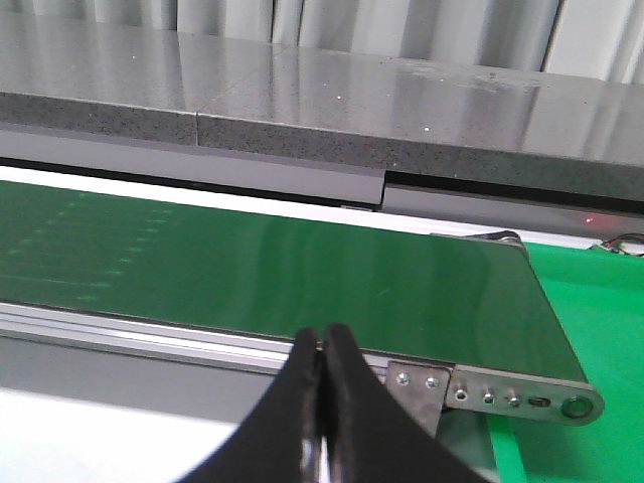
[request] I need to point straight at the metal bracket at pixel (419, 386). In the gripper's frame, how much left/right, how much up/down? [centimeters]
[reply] Shift 5.2 cm right and 10.8 cm down.
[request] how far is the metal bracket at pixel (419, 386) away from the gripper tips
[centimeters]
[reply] I'd put it at 17.8 cm.
